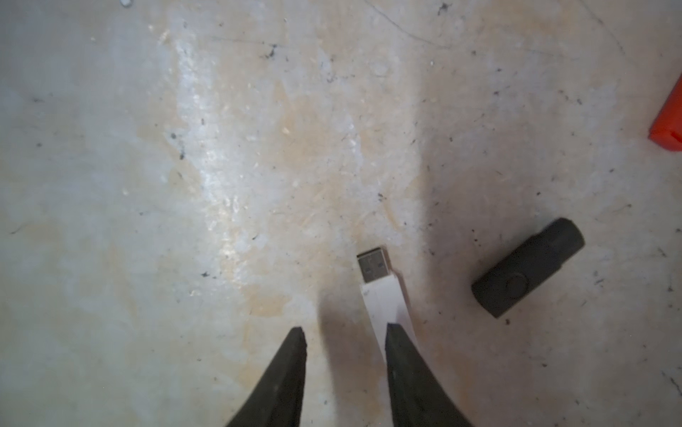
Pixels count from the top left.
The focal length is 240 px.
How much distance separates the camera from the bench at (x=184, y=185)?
From where the picture was taken, the bench is about 10.1 centimeters away.

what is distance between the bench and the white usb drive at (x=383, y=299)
Going straight from the bench to the white usb drive at (x=383, y=299) covers 10.0 centimeters.

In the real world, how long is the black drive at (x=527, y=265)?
The length of the black drive at (x=527, y=265) is about 5.6 centimeters.

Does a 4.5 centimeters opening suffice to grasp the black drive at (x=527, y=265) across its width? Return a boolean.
true

